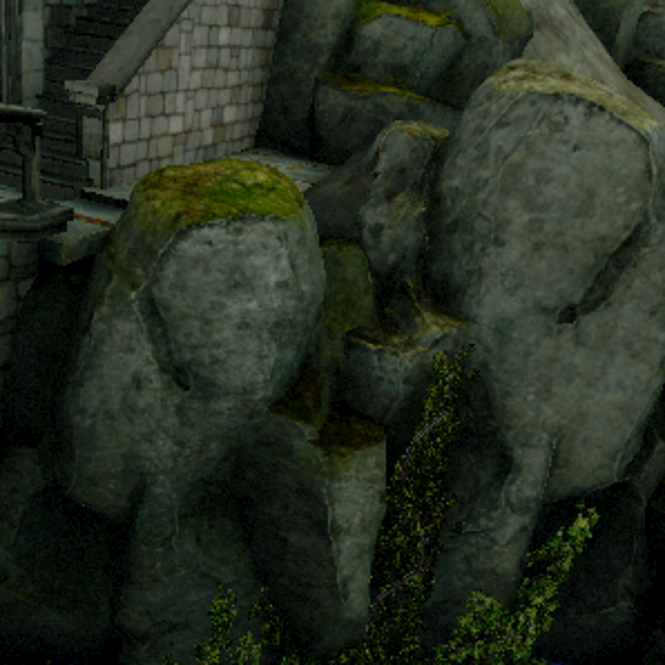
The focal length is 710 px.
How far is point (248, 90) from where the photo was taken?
13.2m

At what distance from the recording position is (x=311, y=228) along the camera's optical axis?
8.40m

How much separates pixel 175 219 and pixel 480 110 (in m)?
4.22

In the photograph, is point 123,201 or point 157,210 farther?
point 123,201

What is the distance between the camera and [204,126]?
39.2 feet

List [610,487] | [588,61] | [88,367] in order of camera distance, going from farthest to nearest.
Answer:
[588,61], [610,487], [88,367]

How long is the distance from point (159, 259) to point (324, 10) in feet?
27.3

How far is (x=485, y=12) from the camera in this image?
13.8 m

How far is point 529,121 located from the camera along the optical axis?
8466mm

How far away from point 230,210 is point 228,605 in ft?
16.0

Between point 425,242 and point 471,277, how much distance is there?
2.88 ft

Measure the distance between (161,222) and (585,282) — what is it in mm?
5097

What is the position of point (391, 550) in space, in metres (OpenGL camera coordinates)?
(0.68, -2.75, -9.41)

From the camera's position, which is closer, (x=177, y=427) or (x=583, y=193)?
(x=177, y=427)

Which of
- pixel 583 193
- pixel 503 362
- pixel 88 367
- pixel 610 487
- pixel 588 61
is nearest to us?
pixel 88 367

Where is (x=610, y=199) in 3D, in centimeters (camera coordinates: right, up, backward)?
(312, 156, -865)

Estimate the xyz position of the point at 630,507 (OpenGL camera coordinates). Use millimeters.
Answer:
(3881, -2306, -10257)

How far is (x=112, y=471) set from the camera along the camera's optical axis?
7.96m

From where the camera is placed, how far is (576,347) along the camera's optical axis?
9116mm

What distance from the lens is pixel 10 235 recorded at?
7.33m

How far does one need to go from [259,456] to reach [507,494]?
11.1 ft

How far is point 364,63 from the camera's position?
1352 cm

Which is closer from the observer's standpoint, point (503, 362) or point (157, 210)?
point (157, 210)
